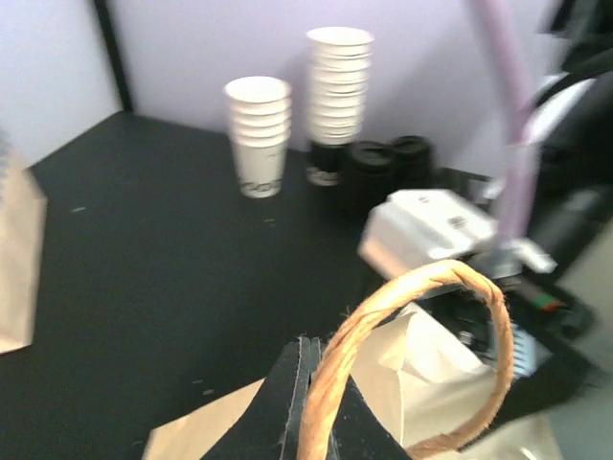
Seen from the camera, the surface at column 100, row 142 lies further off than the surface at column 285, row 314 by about 25.1cm.
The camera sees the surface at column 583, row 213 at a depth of 18.1cm.
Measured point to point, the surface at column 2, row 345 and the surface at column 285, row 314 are 31.9cm apart.
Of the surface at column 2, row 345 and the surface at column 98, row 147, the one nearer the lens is the surface at column 2, row 345.
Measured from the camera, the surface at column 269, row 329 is 46.4cm away.
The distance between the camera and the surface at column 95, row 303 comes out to 47.0cm.
